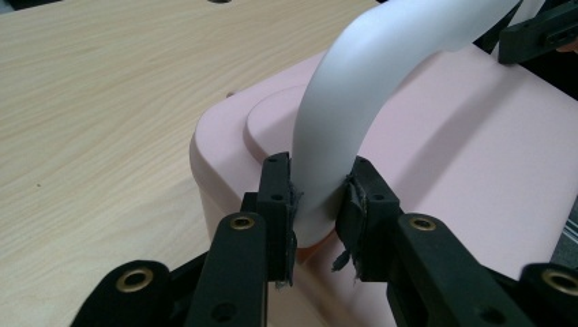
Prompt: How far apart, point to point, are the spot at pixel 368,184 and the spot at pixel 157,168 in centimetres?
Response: 24.6

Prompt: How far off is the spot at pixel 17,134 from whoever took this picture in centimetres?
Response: 27.6

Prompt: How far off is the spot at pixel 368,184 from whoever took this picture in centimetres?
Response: 8.4

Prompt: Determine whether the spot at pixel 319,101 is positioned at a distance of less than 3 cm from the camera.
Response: no

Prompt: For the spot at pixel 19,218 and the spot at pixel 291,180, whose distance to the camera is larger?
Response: spot at pixel 19,218

